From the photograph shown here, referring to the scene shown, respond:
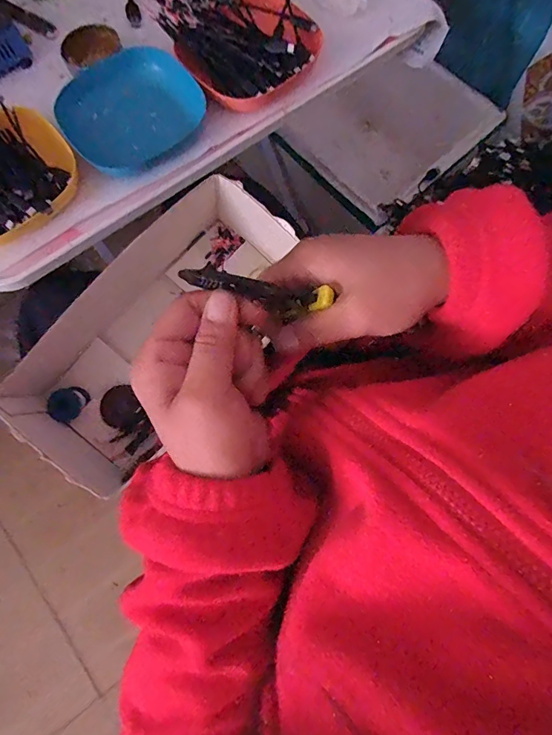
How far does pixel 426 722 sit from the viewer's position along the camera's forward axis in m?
0.160

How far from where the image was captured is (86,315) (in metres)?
0.414

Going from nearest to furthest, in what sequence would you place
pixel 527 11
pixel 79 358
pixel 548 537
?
pixel 548 537 → pixel 79 358 → pixel 527 11

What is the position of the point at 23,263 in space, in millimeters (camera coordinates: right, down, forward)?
(-246, -101, 418)

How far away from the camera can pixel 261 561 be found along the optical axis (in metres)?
0.216

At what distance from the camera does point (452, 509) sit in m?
0.186

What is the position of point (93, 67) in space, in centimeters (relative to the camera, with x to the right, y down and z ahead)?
(-19.6, -32.2, 46.1)

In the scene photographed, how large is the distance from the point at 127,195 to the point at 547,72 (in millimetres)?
694

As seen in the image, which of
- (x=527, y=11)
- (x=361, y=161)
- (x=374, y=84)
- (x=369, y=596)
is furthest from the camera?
(x=361, y=161)

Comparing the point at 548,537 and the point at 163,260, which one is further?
the point at 163,260

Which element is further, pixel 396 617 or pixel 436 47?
pixel 436 47

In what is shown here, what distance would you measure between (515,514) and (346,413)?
0.095m

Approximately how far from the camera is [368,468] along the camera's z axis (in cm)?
21.1

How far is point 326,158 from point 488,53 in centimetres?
38.6

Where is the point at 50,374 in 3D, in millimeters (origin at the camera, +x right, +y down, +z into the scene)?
(-211, 7, 401)

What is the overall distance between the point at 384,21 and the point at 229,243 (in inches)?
12.36

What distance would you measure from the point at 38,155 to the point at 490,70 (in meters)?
0.763

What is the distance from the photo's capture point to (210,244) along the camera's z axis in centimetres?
44.0

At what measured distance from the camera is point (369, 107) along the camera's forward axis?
37.93 inches

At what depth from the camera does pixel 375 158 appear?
1.006 meters

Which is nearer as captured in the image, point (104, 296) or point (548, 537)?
point (548, 537)

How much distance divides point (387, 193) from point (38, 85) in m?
0.767

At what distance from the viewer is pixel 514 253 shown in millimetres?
221
